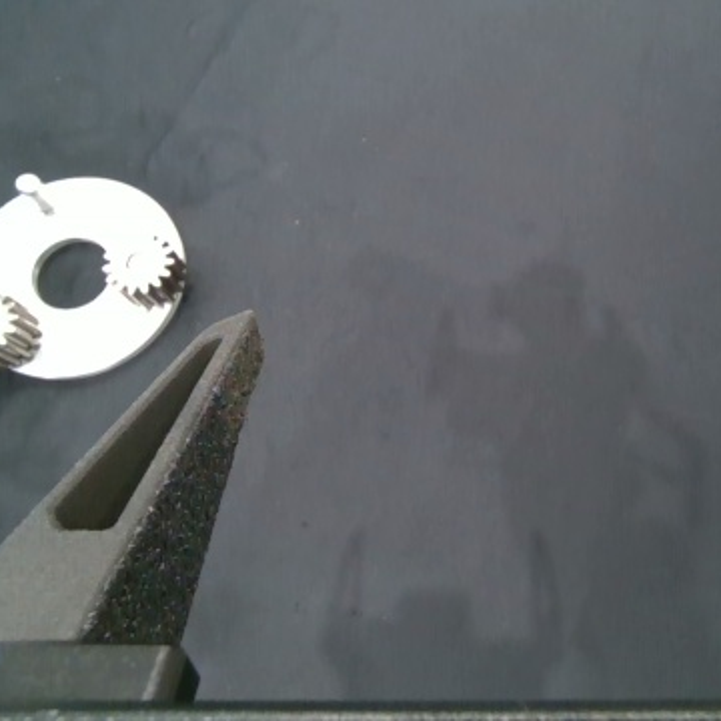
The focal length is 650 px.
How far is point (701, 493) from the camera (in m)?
0.40
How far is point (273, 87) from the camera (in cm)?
46.9
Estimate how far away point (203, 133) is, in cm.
45.5
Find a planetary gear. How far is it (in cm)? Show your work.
Pixel: (147, 269)
Endpoints: (110, 285), (185, 264)
Size in pixels = √((185 - 110)² + (285 - 264)²) = 78 px
Actual size ≈ 4.6 cm
Distance from the camera = focal length · actual size / size in pixels = 650 · 4.6 / 78 = 38.3 cm
